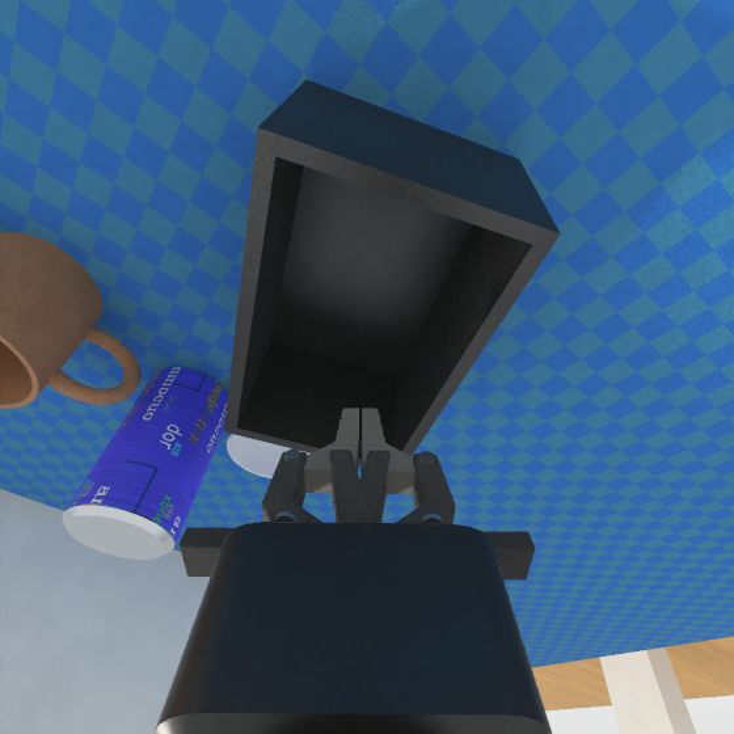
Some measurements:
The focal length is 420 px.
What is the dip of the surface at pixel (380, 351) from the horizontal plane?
0 degrees.
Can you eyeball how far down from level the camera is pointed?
47 degrees.
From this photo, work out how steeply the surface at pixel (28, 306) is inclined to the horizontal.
88 degrees.
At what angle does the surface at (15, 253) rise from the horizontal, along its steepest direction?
86 degrees.
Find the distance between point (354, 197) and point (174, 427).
18.8 cm.
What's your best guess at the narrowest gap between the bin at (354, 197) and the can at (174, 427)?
5.5 cm.
